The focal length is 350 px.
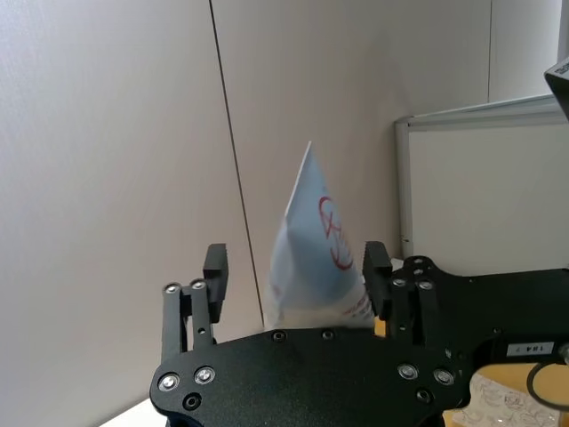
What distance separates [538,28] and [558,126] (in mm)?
908

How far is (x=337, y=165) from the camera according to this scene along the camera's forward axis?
77.1 cm

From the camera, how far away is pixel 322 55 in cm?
66.4

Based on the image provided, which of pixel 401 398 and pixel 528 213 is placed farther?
pixel 528 213

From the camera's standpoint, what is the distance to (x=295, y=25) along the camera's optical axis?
23.99 inches

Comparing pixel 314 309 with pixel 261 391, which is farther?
pixel 314 309

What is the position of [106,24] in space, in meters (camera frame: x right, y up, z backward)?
(-0.216, 0.232, -0.422)

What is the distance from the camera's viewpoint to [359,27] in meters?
0.71

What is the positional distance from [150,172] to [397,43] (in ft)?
2.10

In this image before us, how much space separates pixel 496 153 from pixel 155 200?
63.1cm

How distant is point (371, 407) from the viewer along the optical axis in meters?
0.10

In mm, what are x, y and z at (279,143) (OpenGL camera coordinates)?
(-7, 130, -644)

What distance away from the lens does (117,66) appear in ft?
1.44

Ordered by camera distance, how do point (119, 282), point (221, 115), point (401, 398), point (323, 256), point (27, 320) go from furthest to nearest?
point (221, 115) > point (119, 282) > point (27, 320) > point (323, 256) > point (401, 398)

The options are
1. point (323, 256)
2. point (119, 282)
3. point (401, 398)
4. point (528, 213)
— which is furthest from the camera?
point (528, 213)

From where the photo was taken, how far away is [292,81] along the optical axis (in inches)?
24.88

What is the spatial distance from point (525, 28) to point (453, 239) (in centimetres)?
87.7

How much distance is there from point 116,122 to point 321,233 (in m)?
0.40

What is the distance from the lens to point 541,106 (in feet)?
1.94

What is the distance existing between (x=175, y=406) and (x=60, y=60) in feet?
1.43

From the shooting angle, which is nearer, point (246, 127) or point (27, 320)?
point (27, 320)

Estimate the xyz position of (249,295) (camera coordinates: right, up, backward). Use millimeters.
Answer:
(-66, -156, -674)

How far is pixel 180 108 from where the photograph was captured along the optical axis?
1.652 feet
